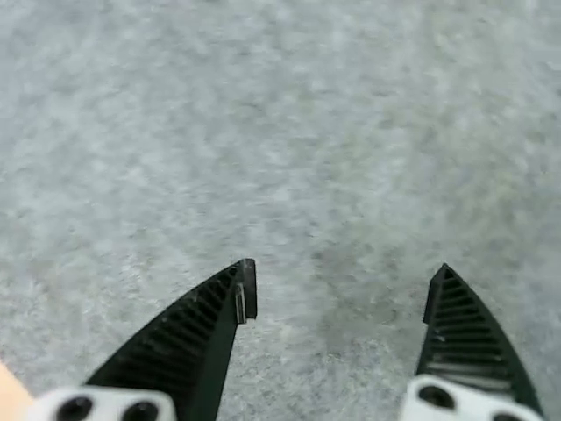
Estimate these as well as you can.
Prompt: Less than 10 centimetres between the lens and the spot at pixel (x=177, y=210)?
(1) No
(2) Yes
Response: 1

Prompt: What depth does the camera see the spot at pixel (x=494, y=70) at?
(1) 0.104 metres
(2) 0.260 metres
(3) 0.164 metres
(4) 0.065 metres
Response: 3

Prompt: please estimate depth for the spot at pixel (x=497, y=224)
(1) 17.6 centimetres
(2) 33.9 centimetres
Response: 1

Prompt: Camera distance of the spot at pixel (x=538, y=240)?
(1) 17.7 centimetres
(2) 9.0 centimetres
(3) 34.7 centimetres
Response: 1

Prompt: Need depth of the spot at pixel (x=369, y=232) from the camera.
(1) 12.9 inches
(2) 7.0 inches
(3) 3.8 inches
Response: 2

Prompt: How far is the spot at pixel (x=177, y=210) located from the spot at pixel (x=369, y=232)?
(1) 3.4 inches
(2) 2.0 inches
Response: 1

